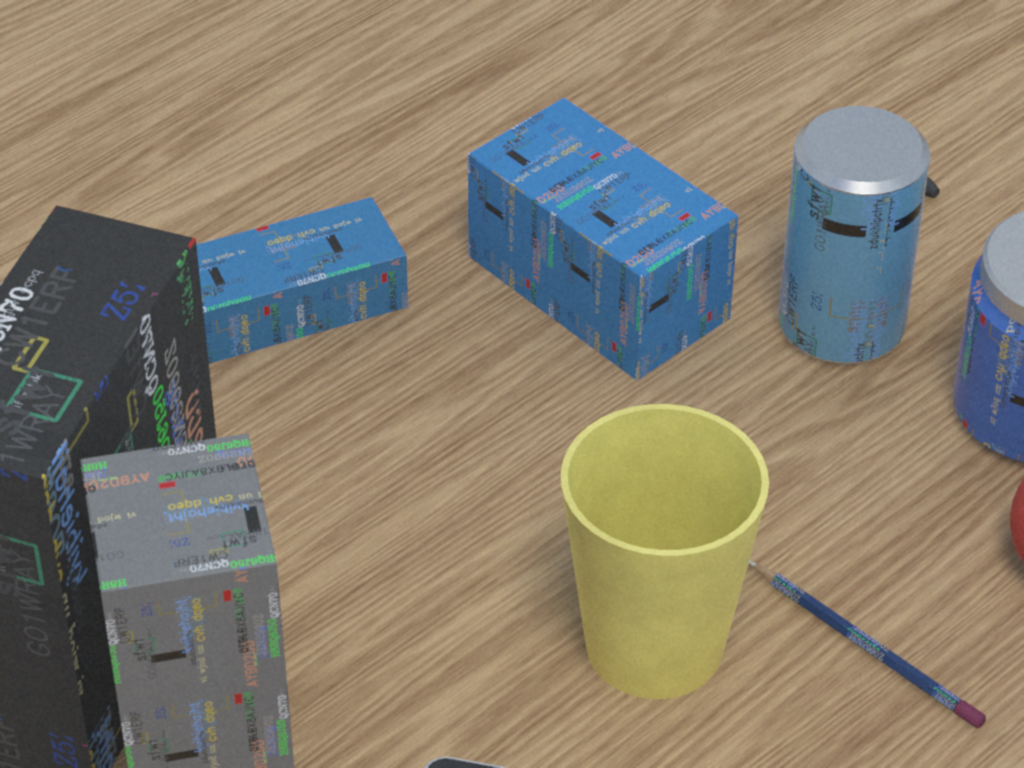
Seen from the camera, the box at [601, 237] lies at a depth of 1.38 m.
Taking depth into account, the point at [143, 210] and the pencil at [874, 647] are 0.48 m apart.
The can at [852, 233] has a depth from the camera of 1.35 m.
Relative to the camera, the cup at [661, 504] sits at a depth of 1.27 m.
The camera depth at the pencil at [874, 647] is 1.28 m.
The z-distance from the camera to the point at [842, 137] is 1.36 m.
The estimated depth of the point at [795, 239] from the camera is 1.38 m.
